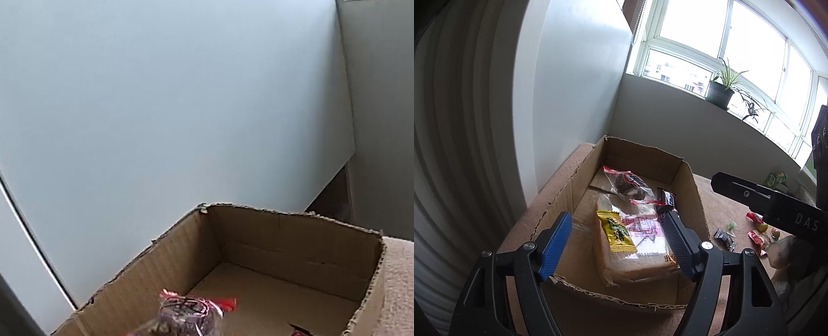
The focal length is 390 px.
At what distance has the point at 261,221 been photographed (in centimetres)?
29.5

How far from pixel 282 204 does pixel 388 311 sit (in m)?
0.332

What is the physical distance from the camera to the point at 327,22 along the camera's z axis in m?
0.622

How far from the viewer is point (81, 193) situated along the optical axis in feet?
1.058

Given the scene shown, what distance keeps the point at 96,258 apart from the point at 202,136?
7.00 inches

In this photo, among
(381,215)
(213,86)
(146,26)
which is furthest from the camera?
(381,215)

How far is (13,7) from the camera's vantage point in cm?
25.8

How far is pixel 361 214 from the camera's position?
807mm

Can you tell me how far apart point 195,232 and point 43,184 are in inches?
5.26

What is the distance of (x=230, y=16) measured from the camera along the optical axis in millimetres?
444

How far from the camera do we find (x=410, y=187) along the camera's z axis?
27.58 inches

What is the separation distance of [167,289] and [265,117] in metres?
0.293

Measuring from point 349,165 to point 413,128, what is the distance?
173mm

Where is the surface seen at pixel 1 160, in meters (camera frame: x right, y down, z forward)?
(-0.157, -0.013, 0.266)

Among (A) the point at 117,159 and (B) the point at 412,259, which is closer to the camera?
(B) the point at 412,259

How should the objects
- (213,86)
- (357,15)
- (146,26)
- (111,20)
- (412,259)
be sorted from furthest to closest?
(357,15)
(213,86)
(146,26)
(111,20)
(412,259)

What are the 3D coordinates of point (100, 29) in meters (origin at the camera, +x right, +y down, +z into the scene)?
(-0.096, -0.126, 0.322)

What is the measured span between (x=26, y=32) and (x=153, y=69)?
138 mm

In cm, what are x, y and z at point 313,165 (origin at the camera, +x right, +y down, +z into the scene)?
(17.6, -0.6, 62.8)

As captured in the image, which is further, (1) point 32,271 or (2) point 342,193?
(2) point 342,193

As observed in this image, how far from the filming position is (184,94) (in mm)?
406

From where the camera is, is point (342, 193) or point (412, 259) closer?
point (412, 259)

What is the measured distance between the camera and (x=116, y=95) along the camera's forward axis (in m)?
0.343
